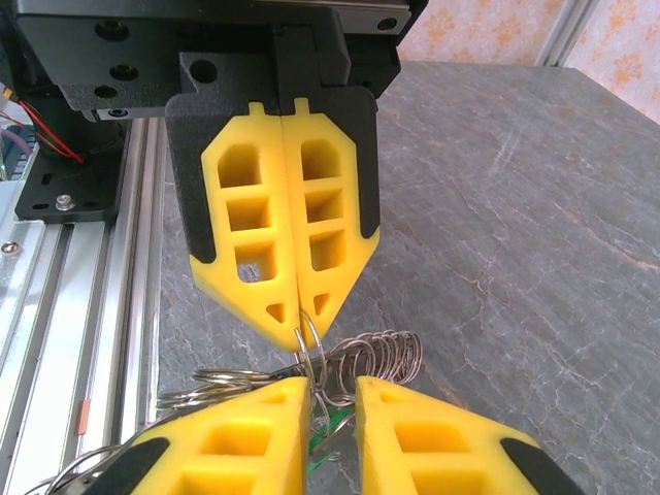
Guess how far the aluminium rail at (62, 278) is from the lens. (Unit: centimetres)
Answer: Approx. 27.8 centimeters
Measured from the camera, is the spot at (70, 240) farther than the spot at (437, 47)?
Answer: No
Estimate the camera's range to the spot at (380, 289). (Unit: centimetres)
Answer: Approx. 31.0 centimeters
Which sits in front relative to the camera, the spot at (403, 44) or the spot at (186, 263)?
Answer: The spot at (186, 263)
